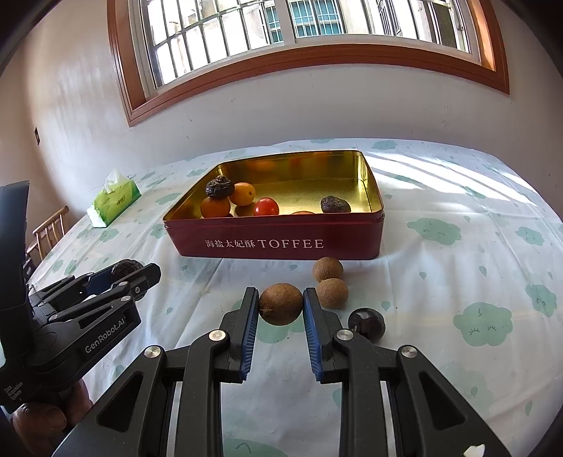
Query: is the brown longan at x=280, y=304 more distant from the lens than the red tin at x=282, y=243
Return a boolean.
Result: false
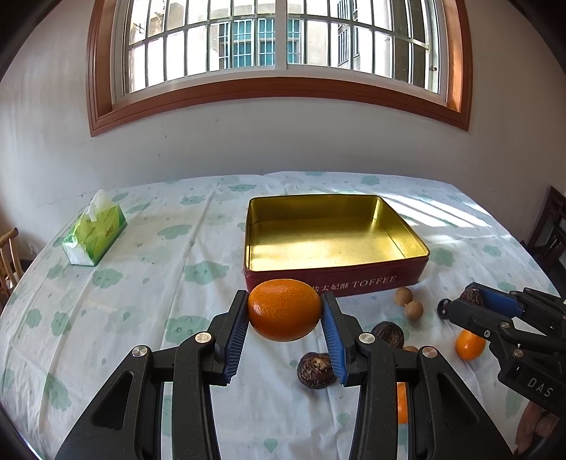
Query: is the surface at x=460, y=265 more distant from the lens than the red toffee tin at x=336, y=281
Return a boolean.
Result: true
